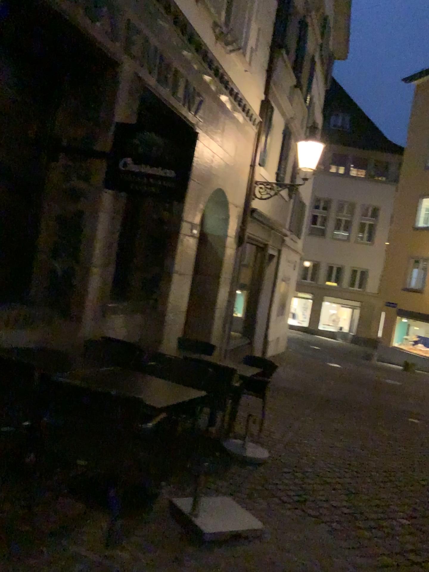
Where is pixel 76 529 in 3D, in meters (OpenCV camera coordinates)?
(-0.72, 1.30, 2.46)

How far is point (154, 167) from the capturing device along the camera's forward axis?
4051 mm

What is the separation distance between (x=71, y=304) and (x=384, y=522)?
10.3 ft

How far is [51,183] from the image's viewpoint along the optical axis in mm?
4426

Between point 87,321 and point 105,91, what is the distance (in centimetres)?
213

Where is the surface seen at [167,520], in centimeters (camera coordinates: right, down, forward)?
(-27, 142, 278)

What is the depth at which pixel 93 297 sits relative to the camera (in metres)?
4.49

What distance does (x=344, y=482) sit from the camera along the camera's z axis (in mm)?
3967

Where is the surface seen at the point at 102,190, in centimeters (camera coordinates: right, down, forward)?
(-105, -85, 446)

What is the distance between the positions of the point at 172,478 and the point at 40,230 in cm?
252

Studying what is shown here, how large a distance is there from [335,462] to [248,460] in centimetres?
92

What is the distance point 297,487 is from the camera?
370 cm

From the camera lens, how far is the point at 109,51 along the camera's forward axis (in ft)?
13.4

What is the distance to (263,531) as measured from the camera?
2.86 m

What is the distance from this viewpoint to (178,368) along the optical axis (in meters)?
4.20

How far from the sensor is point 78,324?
439 centimetres
